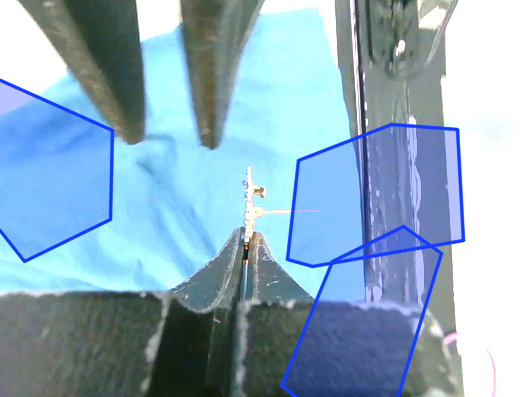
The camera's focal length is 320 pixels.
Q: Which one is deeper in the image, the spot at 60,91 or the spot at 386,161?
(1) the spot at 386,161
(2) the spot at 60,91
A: 1
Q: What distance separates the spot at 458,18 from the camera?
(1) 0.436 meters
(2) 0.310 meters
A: 1
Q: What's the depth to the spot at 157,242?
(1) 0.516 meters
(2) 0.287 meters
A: 2
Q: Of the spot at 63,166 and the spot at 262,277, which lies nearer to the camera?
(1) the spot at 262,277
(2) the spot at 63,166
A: 1
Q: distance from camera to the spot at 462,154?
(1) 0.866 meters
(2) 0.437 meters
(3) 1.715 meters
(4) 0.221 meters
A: 2
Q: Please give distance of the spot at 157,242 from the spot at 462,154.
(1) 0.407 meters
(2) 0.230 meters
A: 1
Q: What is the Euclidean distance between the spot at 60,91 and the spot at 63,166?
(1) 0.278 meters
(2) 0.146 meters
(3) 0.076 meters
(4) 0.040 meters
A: 3
